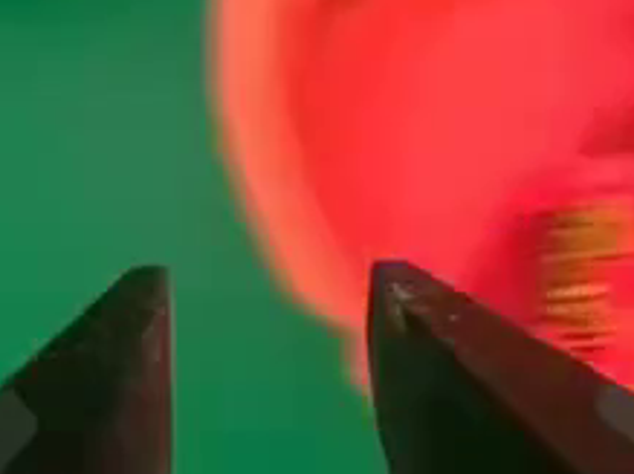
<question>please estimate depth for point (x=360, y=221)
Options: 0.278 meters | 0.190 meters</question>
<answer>0.278 meters</answer>
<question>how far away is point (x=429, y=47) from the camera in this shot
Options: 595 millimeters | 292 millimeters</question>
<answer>292 millimeters</answer>
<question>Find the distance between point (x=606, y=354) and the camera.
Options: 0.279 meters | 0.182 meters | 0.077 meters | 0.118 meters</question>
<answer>0.279 meters</answer>
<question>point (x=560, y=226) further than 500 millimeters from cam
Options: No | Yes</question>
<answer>No</answer>
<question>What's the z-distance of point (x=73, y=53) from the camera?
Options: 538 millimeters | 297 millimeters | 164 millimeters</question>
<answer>297 millimeters</answer>
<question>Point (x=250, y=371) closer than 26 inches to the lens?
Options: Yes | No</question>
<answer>Yes</answer>
